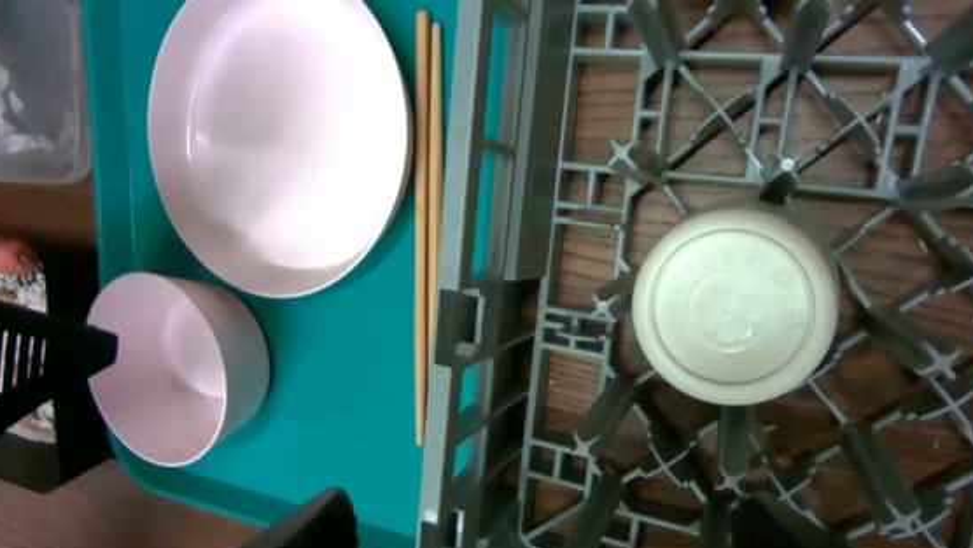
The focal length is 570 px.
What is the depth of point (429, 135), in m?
0.308
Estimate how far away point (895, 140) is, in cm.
23.0
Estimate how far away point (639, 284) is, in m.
0.171
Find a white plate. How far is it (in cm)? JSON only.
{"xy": [279, 104], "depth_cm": 33.7}
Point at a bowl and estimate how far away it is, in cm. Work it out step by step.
Pixel: (177, 393)
Opposite edges: (178, 281), (178, 464)
Size in pixels = 464 - 281 = 183 px
True size ≈ 11.4 cm
Distance from the camera = focal length × true size / size in pixels = 570 × 11.4 / 183 = 35.5 cm
